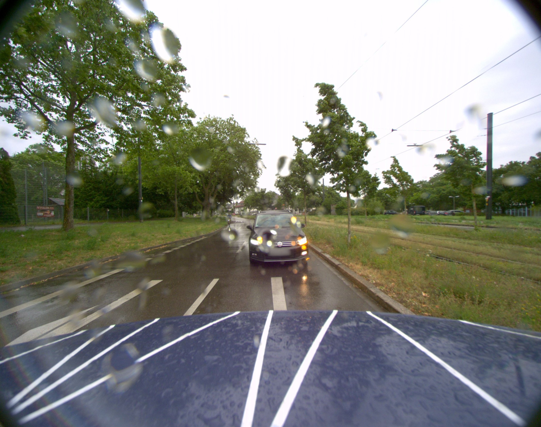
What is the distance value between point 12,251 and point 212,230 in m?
11.4

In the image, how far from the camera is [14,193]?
13.9m

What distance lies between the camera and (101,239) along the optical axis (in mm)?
9544

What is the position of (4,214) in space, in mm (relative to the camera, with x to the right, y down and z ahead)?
(-18565, -101, 13222)

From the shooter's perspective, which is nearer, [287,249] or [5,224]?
[287,249]

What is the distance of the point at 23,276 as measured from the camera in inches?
196

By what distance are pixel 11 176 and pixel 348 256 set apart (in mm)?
23249

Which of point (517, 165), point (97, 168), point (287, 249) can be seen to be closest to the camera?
point (287, 249)

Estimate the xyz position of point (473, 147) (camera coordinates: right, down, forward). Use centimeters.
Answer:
(1235, -414, 1161)

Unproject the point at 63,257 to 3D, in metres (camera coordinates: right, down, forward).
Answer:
(-7.06, 1.43, 6.46)

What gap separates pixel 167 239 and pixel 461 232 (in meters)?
18.6

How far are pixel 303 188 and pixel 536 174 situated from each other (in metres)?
35.0

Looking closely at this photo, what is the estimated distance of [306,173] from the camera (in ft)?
46.8

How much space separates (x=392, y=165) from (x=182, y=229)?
19.8m

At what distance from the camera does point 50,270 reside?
5.51m

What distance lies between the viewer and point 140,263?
6.90 metres

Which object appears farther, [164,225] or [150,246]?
[164,225]

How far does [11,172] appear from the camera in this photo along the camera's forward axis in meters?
14.0

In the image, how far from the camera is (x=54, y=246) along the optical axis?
25.0 ft

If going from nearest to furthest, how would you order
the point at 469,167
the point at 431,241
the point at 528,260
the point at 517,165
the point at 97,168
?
the point at 528,260 → the point at 431,241 → the point at 469,167 → the point at 97,168 → the point at 517,165

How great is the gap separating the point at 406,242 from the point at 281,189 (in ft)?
43.0

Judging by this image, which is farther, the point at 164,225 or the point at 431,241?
the point at 164,225

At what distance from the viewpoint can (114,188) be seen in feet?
72.8
